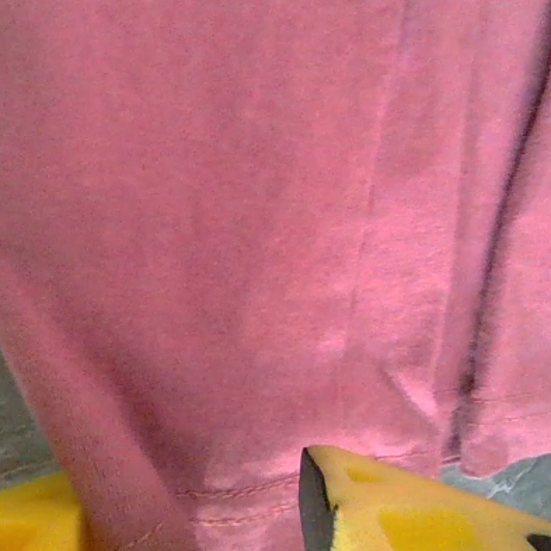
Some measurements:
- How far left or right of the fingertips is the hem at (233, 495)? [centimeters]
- 0.6 cm right
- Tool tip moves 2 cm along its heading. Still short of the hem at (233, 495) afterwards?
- No
